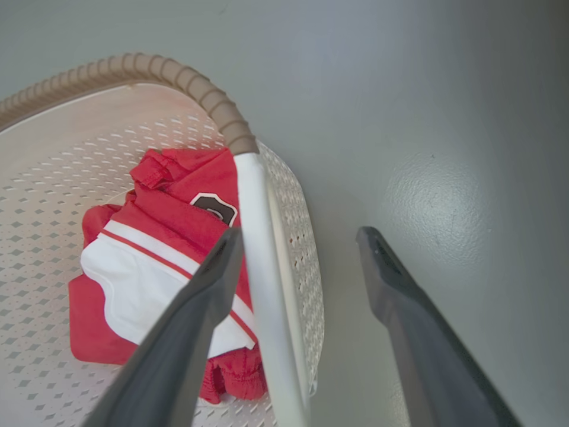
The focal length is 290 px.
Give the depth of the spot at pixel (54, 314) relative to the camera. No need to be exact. The spot at pixel (54, 314) appears at a camera distance of 236 millimetres.
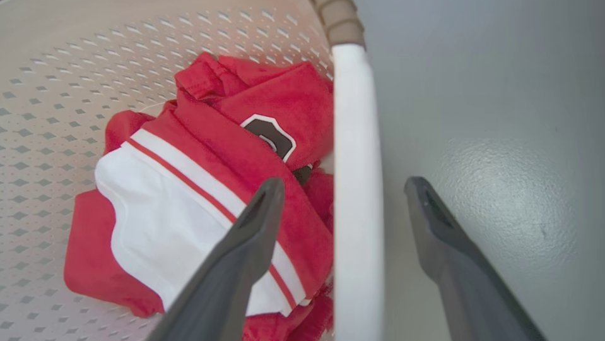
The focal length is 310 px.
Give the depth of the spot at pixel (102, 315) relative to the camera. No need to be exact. The spot at pixel (102, 315) appears at a camera distance of 235 millimetres.
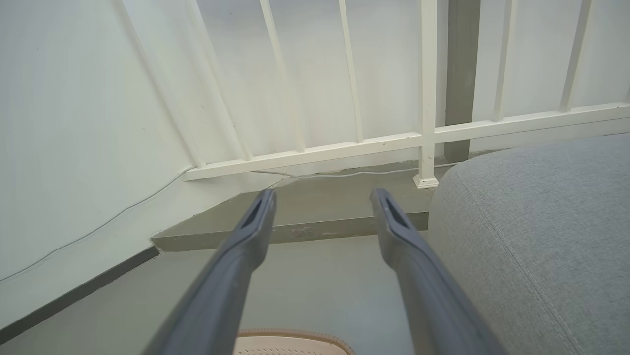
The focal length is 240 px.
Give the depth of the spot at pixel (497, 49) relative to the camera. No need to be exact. The spot at pixel (497, 49) appears at a camera distance of 726 millimetres.
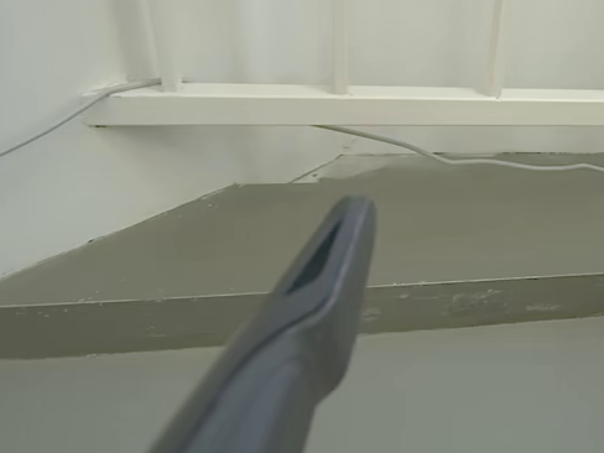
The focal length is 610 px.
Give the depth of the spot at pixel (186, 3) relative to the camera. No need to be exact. The spot at pixel (186, 3) appears at a camera distance of 760 millimetres.
